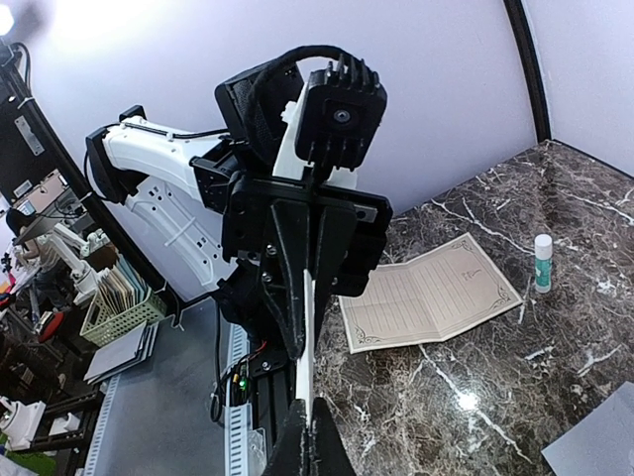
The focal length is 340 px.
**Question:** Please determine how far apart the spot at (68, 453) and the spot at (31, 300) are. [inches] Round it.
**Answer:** 117 inches

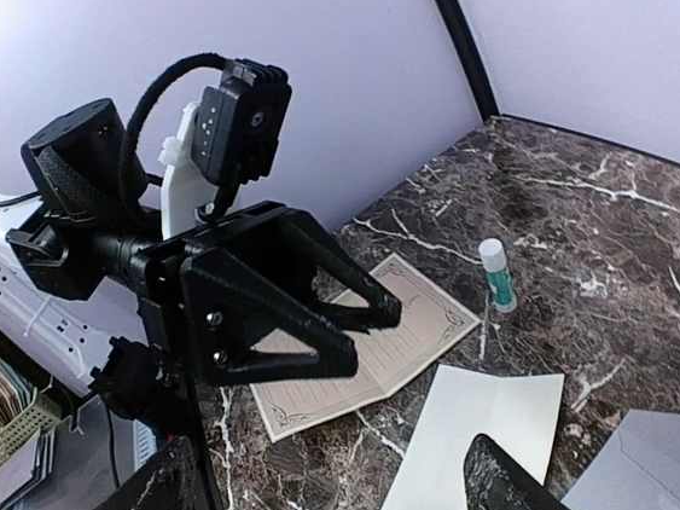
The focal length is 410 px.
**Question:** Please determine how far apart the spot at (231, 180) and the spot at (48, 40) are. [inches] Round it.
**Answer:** 20 inches

